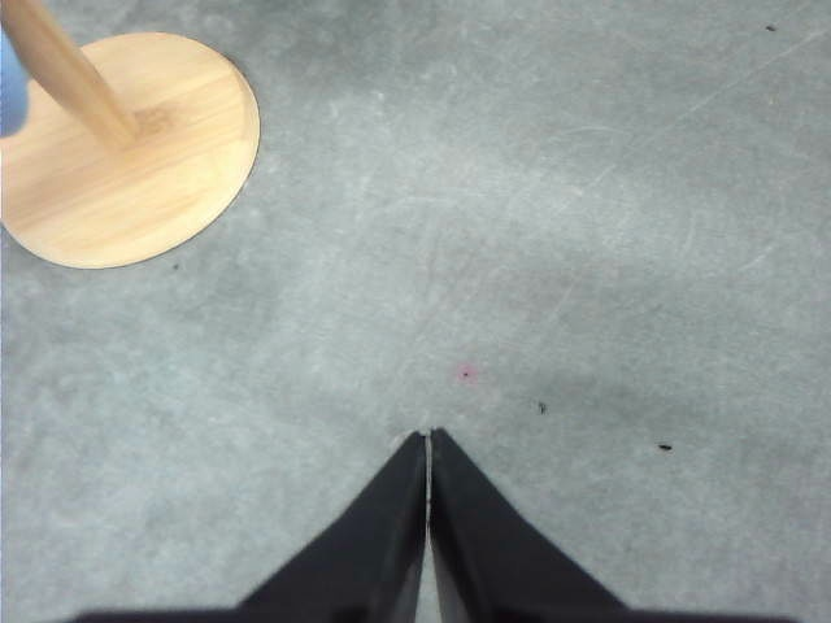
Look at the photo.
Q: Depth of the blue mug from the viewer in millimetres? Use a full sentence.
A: The z-distance from the camera to the blue mug is 213 mm.
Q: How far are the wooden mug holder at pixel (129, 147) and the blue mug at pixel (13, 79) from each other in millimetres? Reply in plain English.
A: Straight-line distance, the wooden mug holder at pixel (129, 147) to the blue mug at pixel (13, 79): 102 mm.
